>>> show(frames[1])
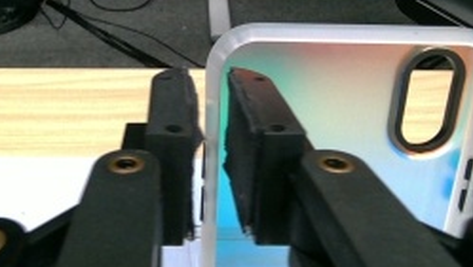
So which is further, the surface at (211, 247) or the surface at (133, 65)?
surface at (133, 65)
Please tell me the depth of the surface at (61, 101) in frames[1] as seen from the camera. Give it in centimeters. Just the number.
27.4
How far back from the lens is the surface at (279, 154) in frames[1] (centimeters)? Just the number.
8.0
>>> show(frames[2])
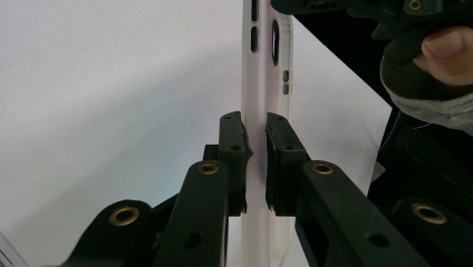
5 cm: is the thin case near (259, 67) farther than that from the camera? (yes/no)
yes
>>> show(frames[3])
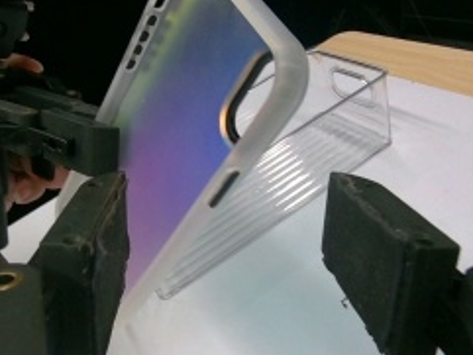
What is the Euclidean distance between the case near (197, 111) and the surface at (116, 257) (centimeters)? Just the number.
6.0
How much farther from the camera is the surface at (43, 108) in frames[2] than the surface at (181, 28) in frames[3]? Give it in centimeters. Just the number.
5.5
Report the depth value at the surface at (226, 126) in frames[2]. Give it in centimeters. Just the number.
10.3
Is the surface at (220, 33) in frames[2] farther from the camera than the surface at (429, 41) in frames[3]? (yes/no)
no
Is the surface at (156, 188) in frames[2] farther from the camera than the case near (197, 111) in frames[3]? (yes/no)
yes
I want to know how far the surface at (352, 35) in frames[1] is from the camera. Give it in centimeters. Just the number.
10.1
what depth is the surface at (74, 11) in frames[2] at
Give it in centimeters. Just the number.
25.6
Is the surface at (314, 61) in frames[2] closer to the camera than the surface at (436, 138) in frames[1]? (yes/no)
no
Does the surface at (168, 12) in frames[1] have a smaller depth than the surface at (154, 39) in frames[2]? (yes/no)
no
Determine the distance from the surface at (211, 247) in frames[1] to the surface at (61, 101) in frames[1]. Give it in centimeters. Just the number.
20.3
